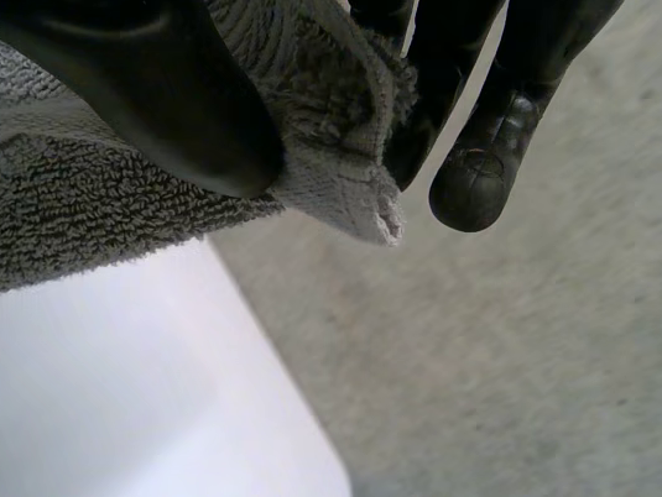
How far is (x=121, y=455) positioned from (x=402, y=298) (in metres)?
0.406

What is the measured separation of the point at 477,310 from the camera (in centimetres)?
66.6

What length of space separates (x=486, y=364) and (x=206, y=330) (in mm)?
378

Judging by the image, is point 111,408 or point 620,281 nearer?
point 111,408

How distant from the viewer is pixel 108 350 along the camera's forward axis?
46.9 centimetres

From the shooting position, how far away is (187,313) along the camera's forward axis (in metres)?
0.610

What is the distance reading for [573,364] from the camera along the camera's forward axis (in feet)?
2.109

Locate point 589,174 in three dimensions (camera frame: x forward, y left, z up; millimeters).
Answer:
(607, -319, 91)

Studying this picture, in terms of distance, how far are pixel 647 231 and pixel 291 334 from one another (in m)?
0.491

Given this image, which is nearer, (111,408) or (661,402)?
(111,408)

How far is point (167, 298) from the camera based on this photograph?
59.0 cm

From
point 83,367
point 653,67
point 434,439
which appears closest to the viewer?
point 83,367

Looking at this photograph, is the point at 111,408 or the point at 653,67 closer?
the point at 111,408

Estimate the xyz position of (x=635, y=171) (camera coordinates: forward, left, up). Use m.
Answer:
(0.594, -0.367, 0.093)

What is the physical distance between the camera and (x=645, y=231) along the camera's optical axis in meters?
0.601

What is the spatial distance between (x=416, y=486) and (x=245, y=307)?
36.3 centimetres

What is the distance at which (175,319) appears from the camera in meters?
0.583

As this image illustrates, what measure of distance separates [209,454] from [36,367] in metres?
0.204

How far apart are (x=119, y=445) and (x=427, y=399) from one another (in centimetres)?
42.6

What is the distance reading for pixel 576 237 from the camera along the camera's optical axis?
2.039 feet

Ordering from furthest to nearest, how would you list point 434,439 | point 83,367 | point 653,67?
point 434,439 > point 653,67 > point 83,367

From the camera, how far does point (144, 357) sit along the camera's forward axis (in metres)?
0.507

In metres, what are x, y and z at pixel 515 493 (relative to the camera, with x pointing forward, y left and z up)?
(0.686, -0.254, -0.338)
